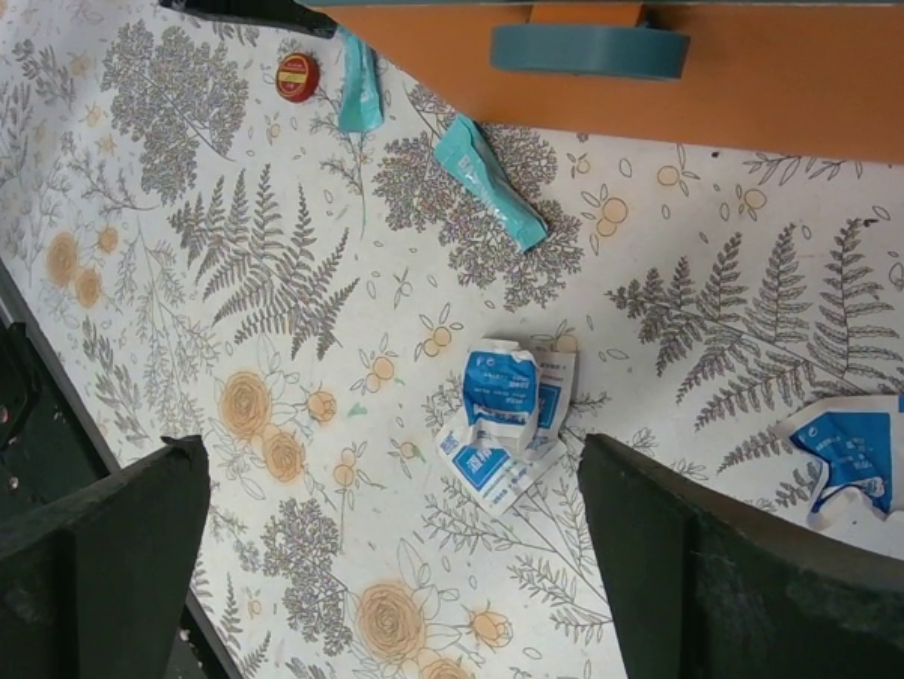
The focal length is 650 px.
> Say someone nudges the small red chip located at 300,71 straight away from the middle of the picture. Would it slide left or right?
left
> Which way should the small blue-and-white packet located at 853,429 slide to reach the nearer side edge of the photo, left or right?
right
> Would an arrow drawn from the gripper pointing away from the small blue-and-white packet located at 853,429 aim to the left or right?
left
